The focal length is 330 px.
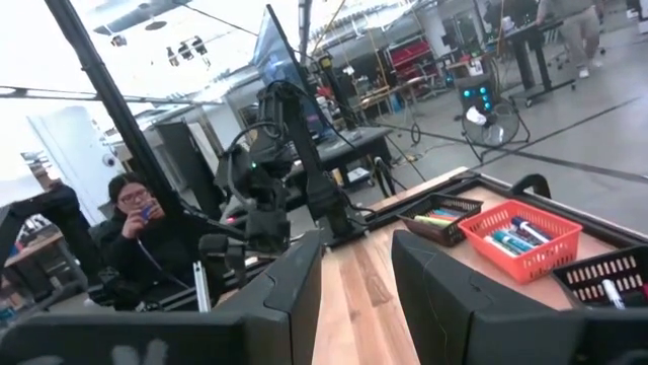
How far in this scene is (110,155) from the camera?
12.460ft

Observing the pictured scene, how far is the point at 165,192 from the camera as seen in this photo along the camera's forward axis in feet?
2.519

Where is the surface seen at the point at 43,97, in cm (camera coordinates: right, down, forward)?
(-279.8, -85.1, 322.6)

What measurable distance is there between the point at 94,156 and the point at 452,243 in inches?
163.83

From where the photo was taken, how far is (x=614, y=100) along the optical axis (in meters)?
3.167

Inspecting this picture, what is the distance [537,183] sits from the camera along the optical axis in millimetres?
669

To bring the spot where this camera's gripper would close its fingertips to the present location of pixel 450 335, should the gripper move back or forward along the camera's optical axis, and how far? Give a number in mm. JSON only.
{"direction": "back", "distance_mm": 42}

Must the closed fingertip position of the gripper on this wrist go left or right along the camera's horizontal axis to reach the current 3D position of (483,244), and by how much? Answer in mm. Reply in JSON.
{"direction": "right", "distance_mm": 243}

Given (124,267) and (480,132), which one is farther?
(480,132)

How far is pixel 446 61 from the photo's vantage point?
4.326 metres

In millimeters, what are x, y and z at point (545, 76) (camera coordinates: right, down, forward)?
(2716, -1320, 4011)

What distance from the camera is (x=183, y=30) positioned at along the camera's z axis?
386.0cm

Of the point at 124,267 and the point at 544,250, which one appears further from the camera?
the point at 124,267

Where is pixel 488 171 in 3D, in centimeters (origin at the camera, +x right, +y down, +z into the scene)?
(145.2, -10.5, 290.4)

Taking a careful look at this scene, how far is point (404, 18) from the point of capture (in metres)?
4.206

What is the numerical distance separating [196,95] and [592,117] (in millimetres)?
4289

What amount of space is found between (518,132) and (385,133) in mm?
2646

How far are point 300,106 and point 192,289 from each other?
55.8 cm

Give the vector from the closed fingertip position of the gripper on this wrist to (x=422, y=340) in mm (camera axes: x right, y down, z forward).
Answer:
(14, 20, -28)

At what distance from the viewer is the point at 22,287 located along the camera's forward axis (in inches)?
132.96

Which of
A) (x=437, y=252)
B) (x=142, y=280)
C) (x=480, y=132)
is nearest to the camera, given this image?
(x=437, y=252)

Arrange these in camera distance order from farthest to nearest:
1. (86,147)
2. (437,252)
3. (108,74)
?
(86,147), (108,74), (437,252)

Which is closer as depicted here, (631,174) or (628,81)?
(631,174)

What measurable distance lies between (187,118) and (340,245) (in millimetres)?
3917

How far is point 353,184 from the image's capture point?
358.8 centimetres

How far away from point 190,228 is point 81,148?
3.660 m

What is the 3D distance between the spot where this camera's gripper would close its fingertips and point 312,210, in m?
0.717
